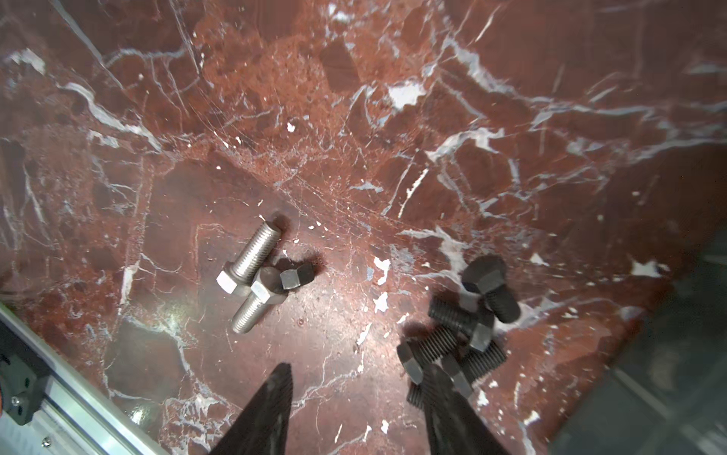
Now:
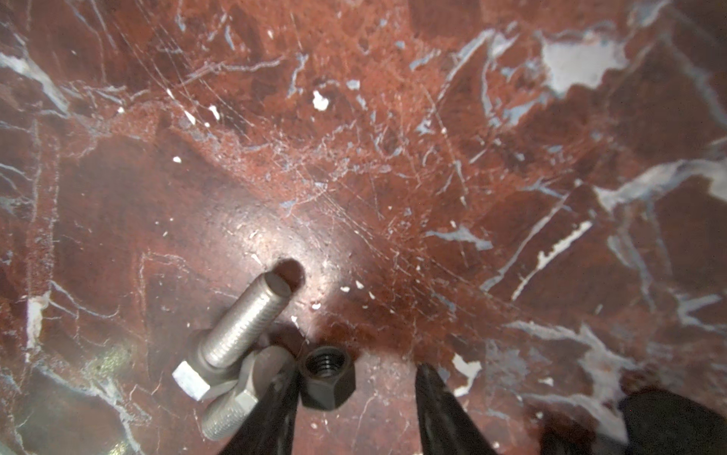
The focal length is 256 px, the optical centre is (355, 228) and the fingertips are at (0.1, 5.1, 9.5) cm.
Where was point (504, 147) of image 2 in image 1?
[380, 138]
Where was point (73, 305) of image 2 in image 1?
[153, 267]
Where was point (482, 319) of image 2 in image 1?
[385, 232]
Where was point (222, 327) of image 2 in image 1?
[244, 254]
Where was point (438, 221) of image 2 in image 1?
[355, 180]
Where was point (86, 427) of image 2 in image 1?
[153, 358]
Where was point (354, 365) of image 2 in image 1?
[321, 274]
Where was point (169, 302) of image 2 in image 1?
[212, 254]
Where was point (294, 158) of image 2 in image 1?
[279, 158]
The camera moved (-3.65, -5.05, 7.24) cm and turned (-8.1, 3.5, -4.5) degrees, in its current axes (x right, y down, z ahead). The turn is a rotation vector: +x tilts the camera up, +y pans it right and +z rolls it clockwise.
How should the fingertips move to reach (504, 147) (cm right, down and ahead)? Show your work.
Same point in image 1: (380, 138)
Lens distortion: small
Without the rotation = (380, 138) rotated by (8.1, -3.5, 4.5) degrees = (374, 97)
Shift in x = 374 - 504 = -130 px
Pixels from centre = 374 - 355 = 19 px
Depth = (focal length · move right - pixels from centre · move ahead) / shift = (256 · (-3.65) - 19 · 7.24) / (-130) = (-934.4 - 137.56) / (-130) = -1071.96 / (-130) = 8.2 cm
Right of the camera ≈ 4.8 cm
Down from the camera ≈ -2.4 cm
Offset = (right, down, depth) - fingertips = (4.8, -2.4, 8.2) - (0.1, 5.1, 9.5) = (4.7, -7.5, -1.3) cm
Would closing now pinch that exact spot? no
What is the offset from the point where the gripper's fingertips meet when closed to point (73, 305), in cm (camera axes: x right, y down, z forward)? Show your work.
Same point in image 1: (153, 267)
Lens distortion: small
Without the rotation = (153, 267) rotated by (8.1, -3.5, 4.5) degrees = (127, 214)
Shift in y = 214 - 305 = -91 px
Pixels from centre = 214 - 228 = -14 px
Depth = (focal length · move down - pixels from centre · move ahead) / shift = (256 · (-5.05) - (-14) · 7.24) / (-91) = (-1292.8 - (-101.36)) / (-91) = -1191.44 / (-91) = 13.1 cm
Right of the camera ≈ -14.5 cm
Down from the camera ≈ 3.7 cm
Offset = (right, down, depth) - fingertips = (-14.5, 3.7, 13.1) - (0.1, 5.1, 9.5) = (-14.6, -1.4, 3.6) cm
Would closing now pinch that exact spot? no
